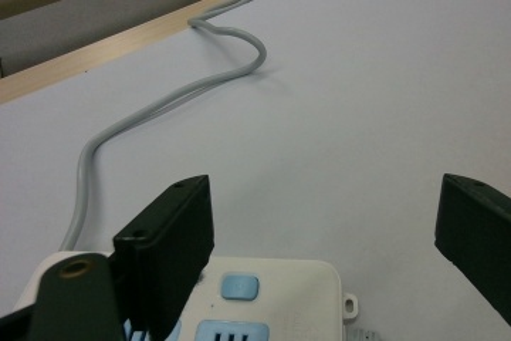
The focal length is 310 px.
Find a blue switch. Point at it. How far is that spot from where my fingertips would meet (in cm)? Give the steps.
Where the fingertips would meet: pixel (327, 191), depth ≈ 11.4 cm
Blue switch: pixel (239, 284), depth ≈ 15.2 cm
Ahead = object depth − fingertip depth = 15.2 − 11.4 = 3.8 cm
Right of the fingertips ≈ -4.0 cm
Down from the fingertips ≈ 4.9 cm
Total distance = √(ahead² + right² + down²) = √(3.8² + (-4.0)² + 4.9²) = 7.4 cm
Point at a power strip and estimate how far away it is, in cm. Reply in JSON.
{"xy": [261, 300], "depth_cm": 15.0}
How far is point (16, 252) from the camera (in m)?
0.206
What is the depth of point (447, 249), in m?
0.093
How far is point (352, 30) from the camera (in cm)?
33.7
